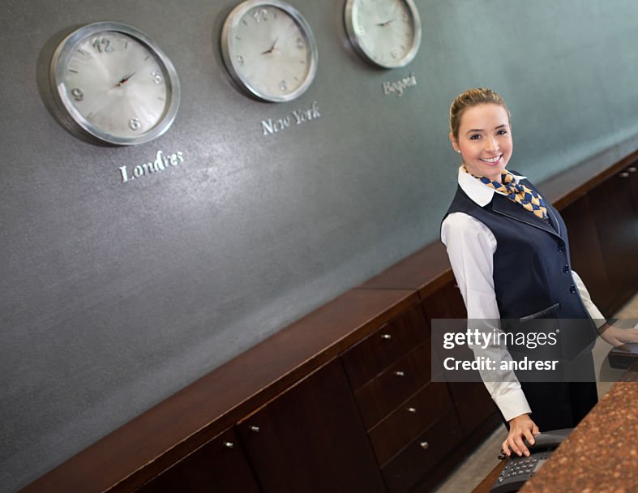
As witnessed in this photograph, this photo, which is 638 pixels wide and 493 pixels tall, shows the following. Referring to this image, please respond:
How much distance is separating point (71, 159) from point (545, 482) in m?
2.23

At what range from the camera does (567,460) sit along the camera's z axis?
3.89ft

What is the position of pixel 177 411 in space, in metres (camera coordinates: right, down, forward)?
(-0.55, 0.64, 2.79)

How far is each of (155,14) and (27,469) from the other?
1884mm

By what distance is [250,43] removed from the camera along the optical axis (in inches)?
133

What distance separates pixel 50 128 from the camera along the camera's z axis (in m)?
2.74

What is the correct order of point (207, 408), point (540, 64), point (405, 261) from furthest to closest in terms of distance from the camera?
point (540, 64), point (405, 261), point (207, 408)

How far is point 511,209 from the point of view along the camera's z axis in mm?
2111

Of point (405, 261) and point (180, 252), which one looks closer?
point (180, 252)

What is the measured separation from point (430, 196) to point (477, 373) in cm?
126

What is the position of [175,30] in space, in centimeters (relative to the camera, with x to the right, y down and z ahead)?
(-62, -94, 314)

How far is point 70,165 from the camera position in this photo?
2786 millimetres

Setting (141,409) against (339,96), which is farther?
(339,96)

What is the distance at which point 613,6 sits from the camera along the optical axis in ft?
19.8

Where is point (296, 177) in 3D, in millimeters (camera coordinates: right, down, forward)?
(-113, -343, 3587)

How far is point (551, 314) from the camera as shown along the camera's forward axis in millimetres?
2113

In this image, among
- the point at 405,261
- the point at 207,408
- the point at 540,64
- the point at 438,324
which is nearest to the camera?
the point at 207,408

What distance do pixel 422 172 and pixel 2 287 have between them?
2527 millimetres

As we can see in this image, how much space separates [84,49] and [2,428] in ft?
4.70

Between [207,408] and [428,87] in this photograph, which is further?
[428,87]

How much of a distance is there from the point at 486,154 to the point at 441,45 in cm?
259

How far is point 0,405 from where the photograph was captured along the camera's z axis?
257cm

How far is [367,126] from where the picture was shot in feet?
13.0
